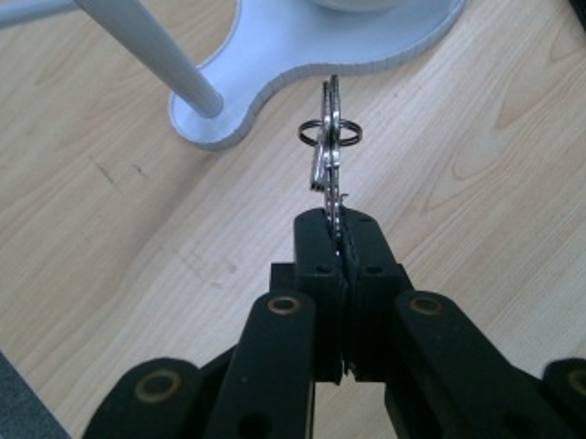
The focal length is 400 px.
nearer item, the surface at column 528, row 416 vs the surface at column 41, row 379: the surface at column 528, row 416
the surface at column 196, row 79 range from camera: 23.2 cm
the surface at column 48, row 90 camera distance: 30.8 cm
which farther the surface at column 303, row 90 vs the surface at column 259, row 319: the surface at column 303, row 90
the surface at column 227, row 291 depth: 27.0 cm
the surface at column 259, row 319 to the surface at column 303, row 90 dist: 23.5 cm
